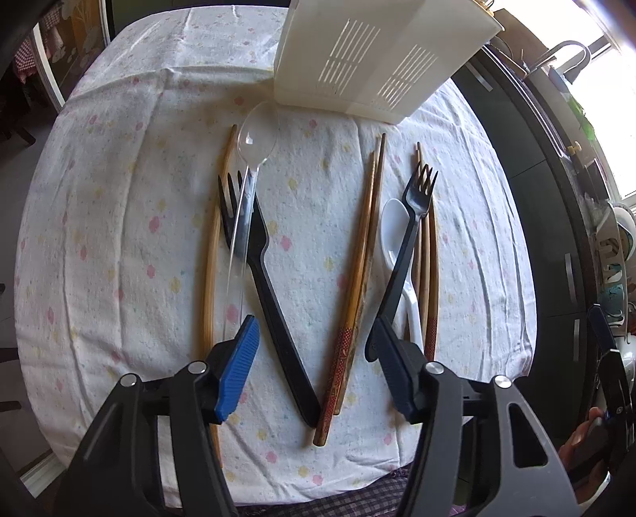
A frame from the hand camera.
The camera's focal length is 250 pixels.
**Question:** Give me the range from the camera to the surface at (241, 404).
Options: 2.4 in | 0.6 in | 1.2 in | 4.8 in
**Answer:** 4.8 in

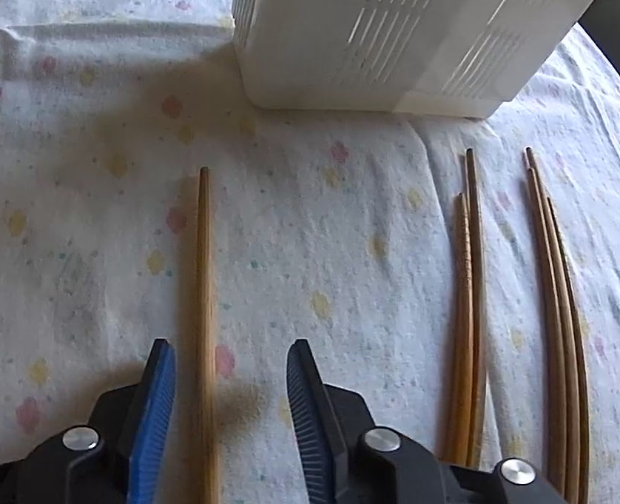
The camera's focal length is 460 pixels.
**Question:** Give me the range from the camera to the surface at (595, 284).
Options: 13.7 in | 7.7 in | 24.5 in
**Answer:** 7.7 in

